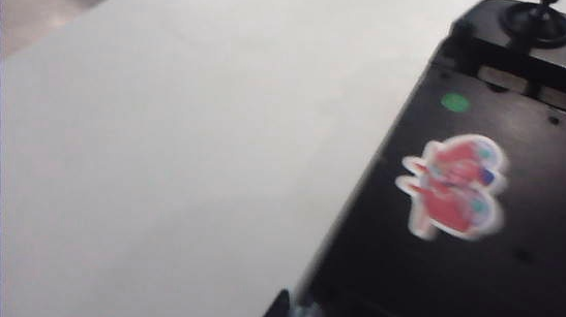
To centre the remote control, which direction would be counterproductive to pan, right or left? left
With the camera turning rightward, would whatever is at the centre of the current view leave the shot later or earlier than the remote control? earlier
